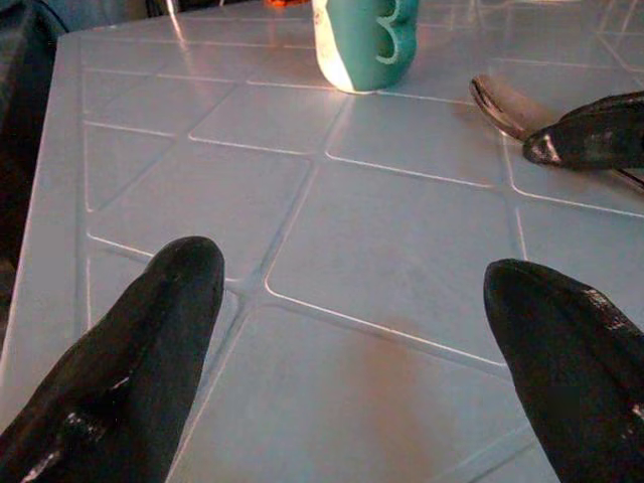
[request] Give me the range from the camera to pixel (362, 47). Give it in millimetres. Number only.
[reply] 276
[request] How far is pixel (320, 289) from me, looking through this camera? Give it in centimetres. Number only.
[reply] 16.5
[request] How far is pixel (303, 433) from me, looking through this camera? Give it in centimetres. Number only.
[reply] 12.2
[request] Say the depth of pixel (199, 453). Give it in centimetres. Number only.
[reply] 11.9
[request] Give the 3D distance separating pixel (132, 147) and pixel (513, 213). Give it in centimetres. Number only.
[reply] 24.0
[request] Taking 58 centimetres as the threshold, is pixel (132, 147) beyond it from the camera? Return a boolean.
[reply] False
